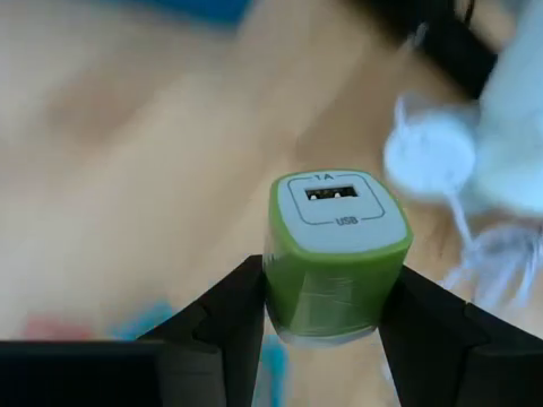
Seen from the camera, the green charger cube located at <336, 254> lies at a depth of 71 millimetres.
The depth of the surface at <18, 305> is 202 millimetres.
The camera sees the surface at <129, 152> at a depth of 248 millimetres.
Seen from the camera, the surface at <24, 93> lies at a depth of 236 millimetres.
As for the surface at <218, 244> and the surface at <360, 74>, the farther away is the surface at <360, 74>.
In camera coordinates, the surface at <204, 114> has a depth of 277 millimetres.
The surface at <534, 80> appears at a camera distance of 241 millimetres.
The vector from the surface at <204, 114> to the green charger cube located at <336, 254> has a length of 228 millimetres.
